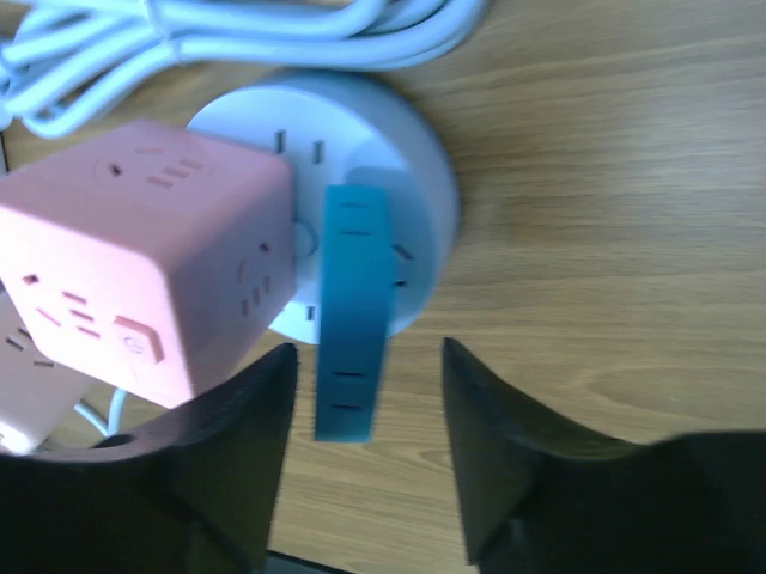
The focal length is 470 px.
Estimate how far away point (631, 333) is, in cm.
17.8
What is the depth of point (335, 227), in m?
0.113
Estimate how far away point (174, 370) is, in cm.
12.1
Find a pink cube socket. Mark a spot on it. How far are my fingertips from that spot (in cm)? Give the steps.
Where the fingertips would meet: at (368, 351), depth ≈ 14.9 cm
Pink cube socket: at (147, 272), depth ≈ 10.1 cm
Ahead = object depth - fingertip depth = 10.1 - 14.9 = -4.8 cm
Right of the fingertips ≈ -4.6 cm
Down from the fingertips ≈ -2.3 cm
Straight-line distance = sqrt(ahead^2 + right^2 + down^2) = sqrt((-4.8)^2 + (-4.6)^2 + (-2.3)^2) = 7.0 cm
